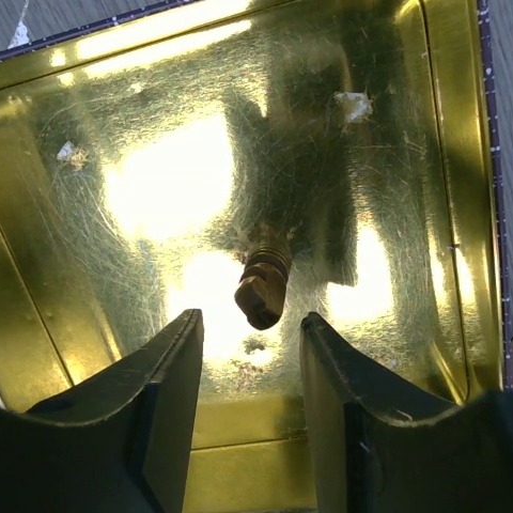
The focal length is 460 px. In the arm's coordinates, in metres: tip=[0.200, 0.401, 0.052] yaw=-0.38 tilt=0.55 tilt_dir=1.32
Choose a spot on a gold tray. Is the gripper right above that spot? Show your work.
Gold tray: at (75, 173)
Spot straight below the gripper: (247, 318)
Offset right in the image ≈ -0.067 m
Offset up in the image ≈ 0.041 m
Image right, in the arm's axes = (cos(yaw), sin(yaw)) = (cos(-0.38), sin(-0.38)) = (0.929, -0.371)
Image up, in the arm's axes = (-sin(yaw), cos(yaw)) = (0.371, 0.929)
Move = offset right · image right + offset up · image up = -0.067 · (0.929, -0.371) + 0.041 · (0.371, 0.929) = (-0.047, 0.063) m
New position = tip + move = (0.200, 0.401) + (-0.047, 0.063) = (0.153, 0.464) m
Distance to move = √((-0.047)² + 0.063²) = 0.079 m
Lined up (within 0.02 m)? 0.079 ≥ 0.02, so no
